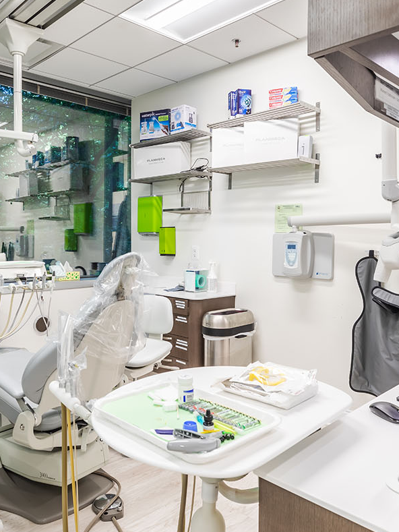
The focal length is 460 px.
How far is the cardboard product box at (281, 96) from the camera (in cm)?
339.3
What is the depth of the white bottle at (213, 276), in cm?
383.6
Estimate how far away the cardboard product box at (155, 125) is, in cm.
423.4
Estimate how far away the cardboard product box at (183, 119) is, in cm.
400.4
